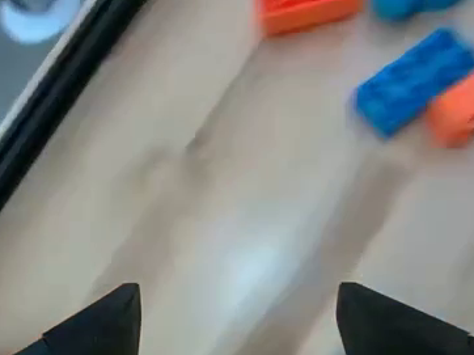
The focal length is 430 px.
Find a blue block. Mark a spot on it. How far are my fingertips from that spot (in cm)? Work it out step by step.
Where the fingertips would meet: pixel (238, 304), depth ≈ 11.0 cm
Blue block: pixel (394, 96), depth ≈ 24.0 cm
Ahead = object depth - fingertip depth = 24.0 - 11.0 = 13.0 cm
Right of the fingertips ≈ 10.1 cm
Down from the fingertips ≈ -9.5 cm
Straight-line distance = √(ahead² + right² + down²) = √(13.0² + 10.1² + (-9.5)²) = 19.0 cm
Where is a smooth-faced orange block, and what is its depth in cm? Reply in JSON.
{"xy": [466, 106], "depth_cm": 22.0}
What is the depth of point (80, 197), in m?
0.298
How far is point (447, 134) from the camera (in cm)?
23.5
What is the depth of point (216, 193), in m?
0.276
